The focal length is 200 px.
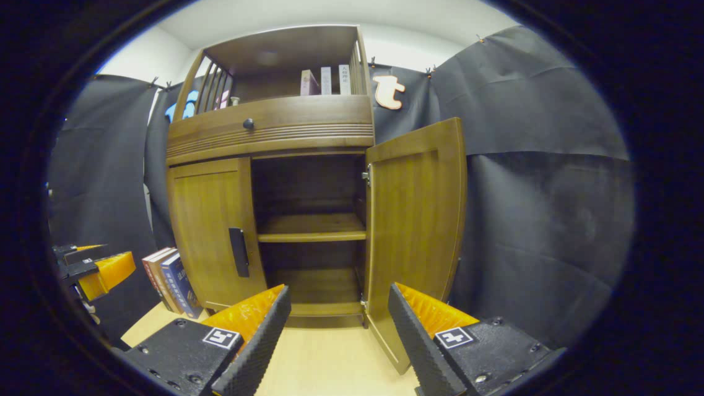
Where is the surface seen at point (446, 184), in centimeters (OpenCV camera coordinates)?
(10.4, -1.8, 20.1)

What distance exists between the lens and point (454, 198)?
18.8 centimetres

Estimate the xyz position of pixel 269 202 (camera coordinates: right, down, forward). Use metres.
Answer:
(-0.337, 0.015, 0.761)

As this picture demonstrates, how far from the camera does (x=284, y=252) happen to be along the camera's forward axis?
0.786 m

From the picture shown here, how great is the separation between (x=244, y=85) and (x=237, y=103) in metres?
0.147

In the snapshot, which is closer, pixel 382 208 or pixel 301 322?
pixel 382 208

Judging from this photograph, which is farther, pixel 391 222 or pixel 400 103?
pixel 400 103

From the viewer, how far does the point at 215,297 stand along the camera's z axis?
1.427 feet

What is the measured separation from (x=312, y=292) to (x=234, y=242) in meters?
0.369

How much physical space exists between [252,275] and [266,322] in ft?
1.461

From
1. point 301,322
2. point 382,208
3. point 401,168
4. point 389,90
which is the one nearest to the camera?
point 401,168

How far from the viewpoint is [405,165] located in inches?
11.22

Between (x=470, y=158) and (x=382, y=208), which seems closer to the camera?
(x=382, y=208)

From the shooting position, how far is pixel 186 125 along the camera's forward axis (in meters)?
0.361

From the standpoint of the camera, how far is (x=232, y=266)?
1.412 feet

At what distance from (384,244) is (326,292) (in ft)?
1.257

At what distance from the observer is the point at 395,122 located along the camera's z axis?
1.028m

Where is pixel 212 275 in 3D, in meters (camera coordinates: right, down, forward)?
(-0.401, 0.249, 0.424)

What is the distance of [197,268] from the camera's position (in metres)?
0.413

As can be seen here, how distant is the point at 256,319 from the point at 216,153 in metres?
0.459

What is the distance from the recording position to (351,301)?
0.568 meters

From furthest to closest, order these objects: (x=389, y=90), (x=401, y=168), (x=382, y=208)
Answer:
(x=389, y=90), (x=382, y=208), (x=401, y=168)

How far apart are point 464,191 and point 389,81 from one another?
3.735 ft
